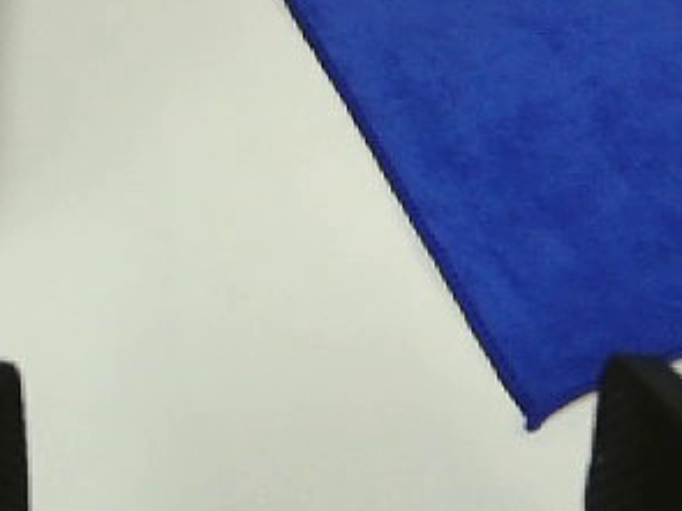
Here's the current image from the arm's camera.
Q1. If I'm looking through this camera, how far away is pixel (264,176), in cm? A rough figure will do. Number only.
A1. 46

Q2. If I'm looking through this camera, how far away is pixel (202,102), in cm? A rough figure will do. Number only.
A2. 49

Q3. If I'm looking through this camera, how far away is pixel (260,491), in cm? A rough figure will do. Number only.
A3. 39

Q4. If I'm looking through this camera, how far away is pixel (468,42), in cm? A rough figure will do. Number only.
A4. 50

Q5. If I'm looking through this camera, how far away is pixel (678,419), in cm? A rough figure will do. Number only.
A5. 10

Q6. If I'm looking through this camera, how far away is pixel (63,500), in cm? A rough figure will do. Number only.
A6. 39

